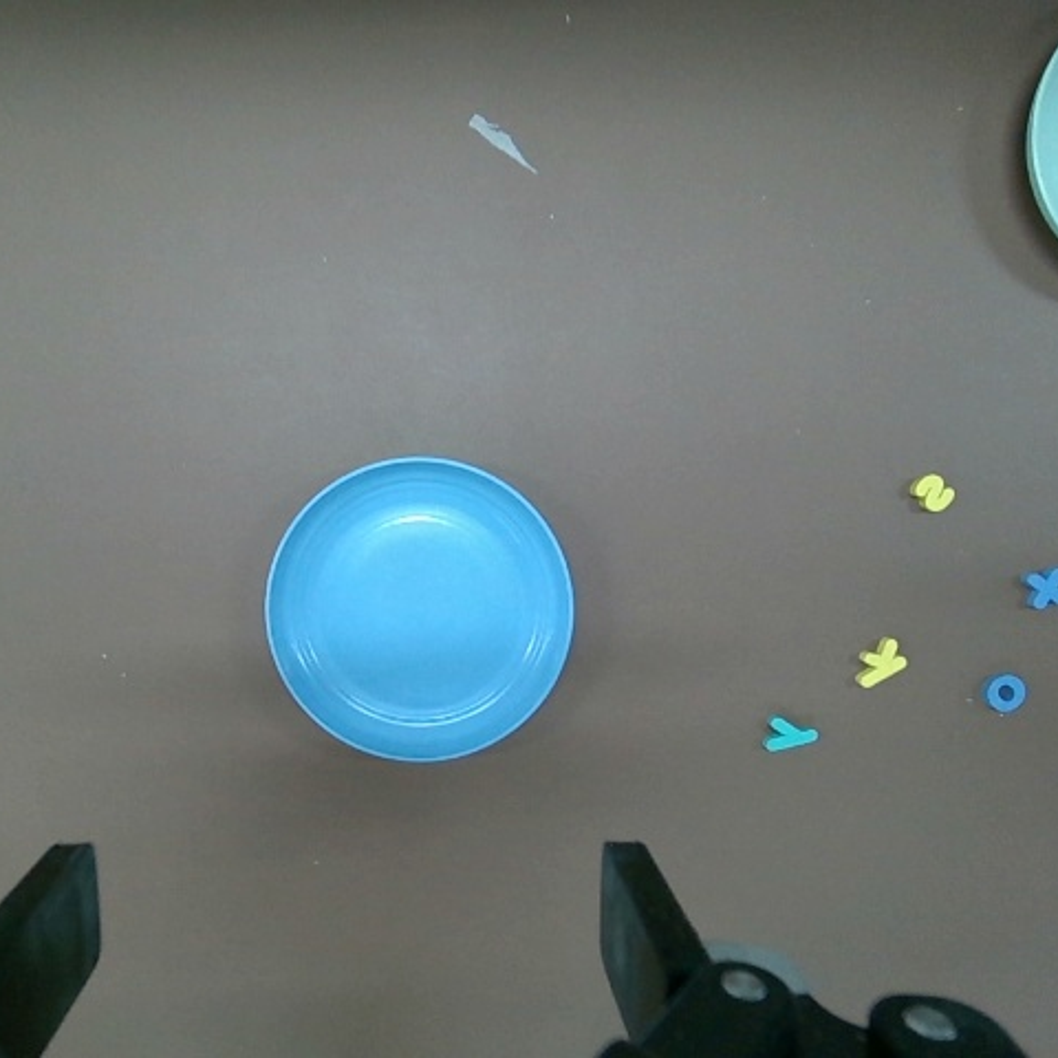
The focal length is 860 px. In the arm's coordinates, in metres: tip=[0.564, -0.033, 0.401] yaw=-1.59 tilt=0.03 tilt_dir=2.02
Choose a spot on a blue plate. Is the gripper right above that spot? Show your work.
Blue plate: at (417, 609)
Going straight down, the gripper lands at: (408, 570)
Offset right in the picture ≈ 0.006 m
Offset up in the picture ≈ -0.026 m
Picture right, in the arm's axes = (cos(yaw), sin(yaw)) = (cos(-1.59), sin(-1.59)) = (-0.019, -1.000)
Picture up, in the arm's axes = (-sin(yaw), cos(yaw)) = (1.000, -0.019)
Move = offset right · picture right + offset up · picture up = 0.006 · (-0.019, -1.000) + (-0.026) · (1.000, -0.019) = (-0.026, -0.006) m
New position = tip + move = (0.564, -0.033) + (-0.026, -0.006) = (0.538, -0.039) m
Distance to move = √((-0.026)² + (-0.006)²) = 0.027 m
Lined up (within 0.02 m)? 0.027 ≥ 0.02, so no
